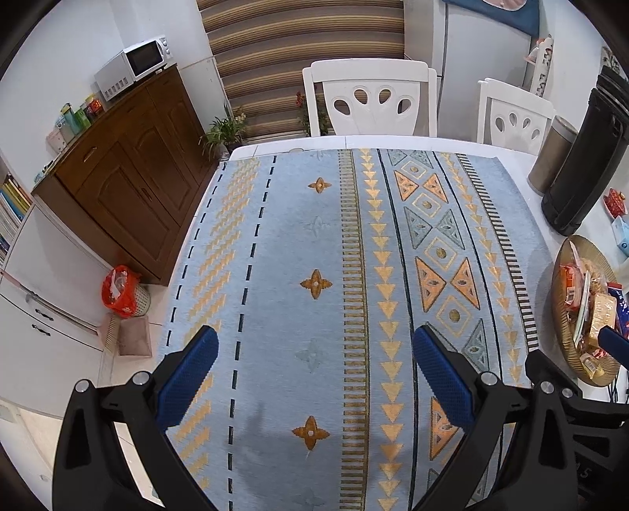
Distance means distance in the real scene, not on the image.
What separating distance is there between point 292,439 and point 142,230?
50.59 inches

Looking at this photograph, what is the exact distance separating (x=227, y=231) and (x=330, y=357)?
276 mm

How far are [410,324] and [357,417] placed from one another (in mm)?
136

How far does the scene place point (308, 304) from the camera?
1.057ft

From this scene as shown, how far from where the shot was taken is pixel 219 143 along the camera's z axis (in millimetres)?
1672

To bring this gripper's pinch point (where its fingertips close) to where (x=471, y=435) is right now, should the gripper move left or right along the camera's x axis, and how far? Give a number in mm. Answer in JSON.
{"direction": "right", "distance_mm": 41}

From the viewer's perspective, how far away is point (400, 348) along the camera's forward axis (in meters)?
0.275

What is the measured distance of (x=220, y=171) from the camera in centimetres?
51.3

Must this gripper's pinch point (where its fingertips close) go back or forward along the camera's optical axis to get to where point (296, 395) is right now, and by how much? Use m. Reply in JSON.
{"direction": "forward", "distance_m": 0.131}

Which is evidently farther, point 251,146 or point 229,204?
point 251,146

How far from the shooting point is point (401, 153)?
467 millimetres

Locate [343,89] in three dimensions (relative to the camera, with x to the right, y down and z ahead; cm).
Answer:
(7.8, -45.4, 52.3)

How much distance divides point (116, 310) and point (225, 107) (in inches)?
62.89

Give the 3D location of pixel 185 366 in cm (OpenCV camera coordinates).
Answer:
(-5.0, 4.1, 7.8)

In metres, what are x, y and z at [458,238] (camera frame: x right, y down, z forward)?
(0.235, -0.035, 0.344)

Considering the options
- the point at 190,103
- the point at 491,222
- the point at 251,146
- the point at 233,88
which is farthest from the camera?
the point at 233,88

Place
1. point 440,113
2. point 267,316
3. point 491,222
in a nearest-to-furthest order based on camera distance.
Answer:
point 267,316, point 491,222, point 440,113

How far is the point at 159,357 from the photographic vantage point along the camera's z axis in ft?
0.987

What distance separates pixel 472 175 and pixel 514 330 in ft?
1.086

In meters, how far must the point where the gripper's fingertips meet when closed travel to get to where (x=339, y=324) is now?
0.182

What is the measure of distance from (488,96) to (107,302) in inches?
76.17

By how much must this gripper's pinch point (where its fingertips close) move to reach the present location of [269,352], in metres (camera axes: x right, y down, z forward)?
(-0.058, 0.083, 0.163)

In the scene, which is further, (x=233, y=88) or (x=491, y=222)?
(x=233, y=88)

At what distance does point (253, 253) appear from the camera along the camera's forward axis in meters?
0.377

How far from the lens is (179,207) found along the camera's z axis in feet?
4.552

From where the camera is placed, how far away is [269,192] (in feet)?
1.467

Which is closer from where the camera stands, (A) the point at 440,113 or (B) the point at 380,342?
(B) the point at 380,342
